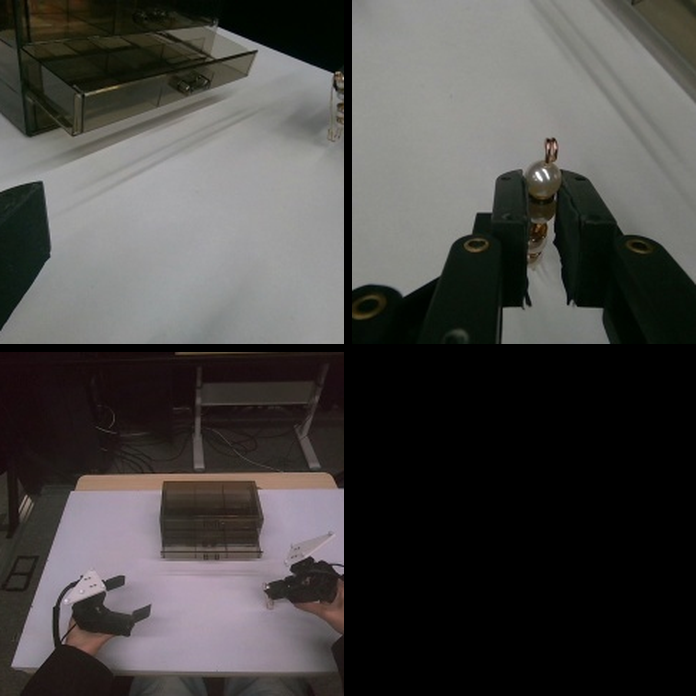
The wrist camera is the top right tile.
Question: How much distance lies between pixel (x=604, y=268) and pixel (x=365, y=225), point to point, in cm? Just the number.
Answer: 14.7

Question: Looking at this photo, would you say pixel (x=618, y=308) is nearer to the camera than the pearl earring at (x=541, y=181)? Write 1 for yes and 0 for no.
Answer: 1

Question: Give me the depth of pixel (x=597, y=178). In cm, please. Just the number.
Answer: 17.1

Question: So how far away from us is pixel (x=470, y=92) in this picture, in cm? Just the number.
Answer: 19.7

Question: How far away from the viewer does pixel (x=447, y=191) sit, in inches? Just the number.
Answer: 6.9

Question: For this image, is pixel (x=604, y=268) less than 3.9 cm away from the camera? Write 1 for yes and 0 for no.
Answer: 0

